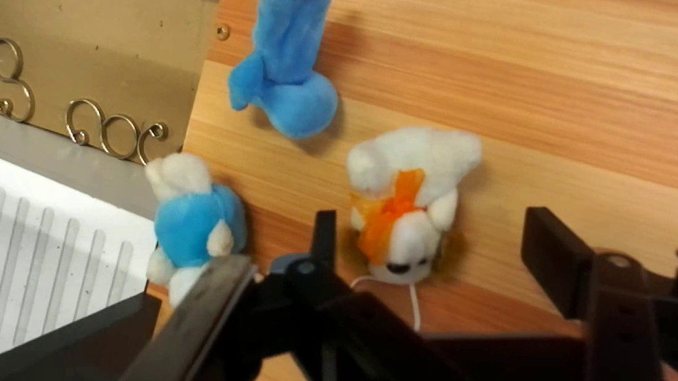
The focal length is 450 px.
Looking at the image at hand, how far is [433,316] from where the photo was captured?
203mm

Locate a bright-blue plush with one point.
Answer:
(294, 53)

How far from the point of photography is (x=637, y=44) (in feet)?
0.56

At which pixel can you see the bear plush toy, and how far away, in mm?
[423, 159], 174 mm

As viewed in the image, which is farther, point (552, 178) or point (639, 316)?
point (552, 178)

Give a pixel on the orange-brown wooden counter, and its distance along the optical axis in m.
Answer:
[615, 85], 0.174 m

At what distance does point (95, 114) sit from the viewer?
38.0 cm

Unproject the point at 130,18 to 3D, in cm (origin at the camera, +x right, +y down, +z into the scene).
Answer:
(-16.0, -13.3, 35.7)

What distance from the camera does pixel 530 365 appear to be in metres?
0.09

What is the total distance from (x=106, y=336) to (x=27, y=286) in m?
0.10

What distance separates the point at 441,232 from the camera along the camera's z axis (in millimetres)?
185

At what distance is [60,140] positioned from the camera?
0.39 metres

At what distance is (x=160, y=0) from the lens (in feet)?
1.14

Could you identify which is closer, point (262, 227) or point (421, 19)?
point (421, 19)

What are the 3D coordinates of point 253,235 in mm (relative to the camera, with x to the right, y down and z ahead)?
(-43, 23, 232)

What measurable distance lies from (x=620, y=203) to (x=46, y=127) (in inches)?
16.77

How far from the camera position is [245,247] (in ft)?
0.77

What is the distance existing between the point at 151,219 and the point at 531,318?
0.20 m

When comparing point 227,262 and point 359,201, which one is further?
point 359,201

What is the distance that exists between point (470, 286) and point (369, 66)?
0.11 metres
